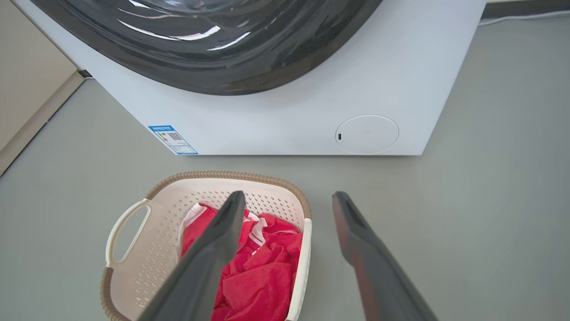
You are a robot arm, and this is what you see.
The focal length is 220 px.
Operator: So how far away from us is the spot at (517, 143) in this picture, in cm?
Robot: 38.9 cm
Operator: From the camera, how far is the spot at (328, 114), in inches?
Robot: 15.0 in
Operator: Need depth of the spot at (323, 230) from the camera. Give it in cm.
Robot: 41.6 cm
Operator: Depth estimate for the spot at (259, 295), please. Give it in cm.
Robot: 31.6 cm
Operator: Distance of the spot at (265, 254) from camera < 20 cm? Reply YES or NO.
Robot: NO
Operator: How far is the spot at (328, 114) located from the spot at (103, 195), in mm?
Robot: 688 mm
